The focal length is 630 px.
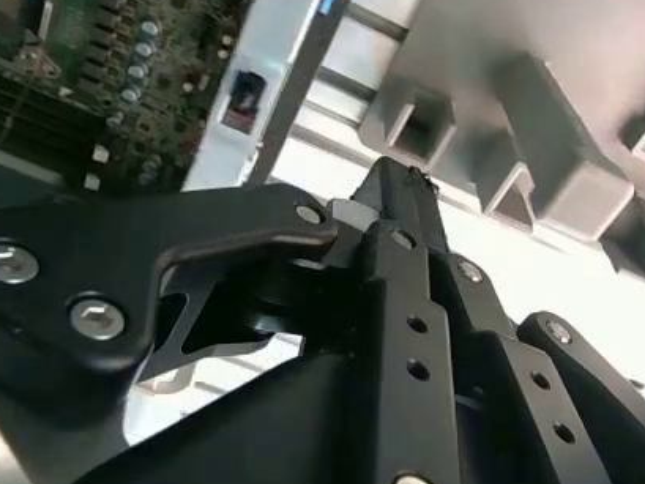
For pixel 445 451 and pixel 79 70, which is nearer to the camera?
pixel 445 451

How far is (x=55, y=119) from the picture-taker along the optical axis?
36.6 centimetres

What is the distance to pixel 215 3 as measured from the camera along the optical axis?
322 millimetres

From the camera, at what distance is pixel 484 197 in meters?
0.351

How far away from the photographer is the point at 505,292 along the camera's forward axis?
43.0 cm

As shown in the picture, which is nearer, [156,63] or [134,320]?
[134,320]

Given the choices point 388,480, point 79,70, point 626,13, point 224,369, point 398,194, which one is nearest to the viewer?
point 388,480

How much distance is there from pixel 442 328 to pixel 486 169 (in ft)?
0.933

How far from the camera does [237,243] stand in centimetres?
9.8

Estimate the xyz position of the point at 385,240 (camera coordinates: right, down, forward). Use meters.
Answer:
(0.012, 0.000, 0.114)

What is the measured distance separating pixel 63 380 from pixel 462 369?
0.206 ft

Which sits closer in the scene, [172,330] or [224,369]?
[172,330]

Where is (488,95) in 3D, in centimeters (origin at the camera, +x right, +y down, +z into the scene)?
(9.4, -8.3, 34.8)

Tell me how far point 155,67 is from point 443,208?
0.194 metres

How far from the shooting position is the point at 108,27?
0.333 metres

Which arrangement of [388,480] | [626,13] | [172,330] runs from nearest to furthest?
[388,480], [172,330], [626,13]

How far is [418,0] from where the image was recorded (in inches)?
12.93

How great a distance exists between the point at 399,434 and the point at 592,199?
0.183 metres

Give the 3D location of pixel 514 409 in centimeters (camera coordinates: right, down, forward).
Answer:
(2.7, 2.3, 8.6)

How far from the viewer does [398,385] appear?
7.7 centimetres

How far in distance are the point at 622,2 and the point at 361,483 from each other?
331mm

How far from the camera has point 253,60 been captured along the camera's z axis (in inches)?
7.22

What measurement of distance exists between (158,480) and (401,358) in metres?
0.034
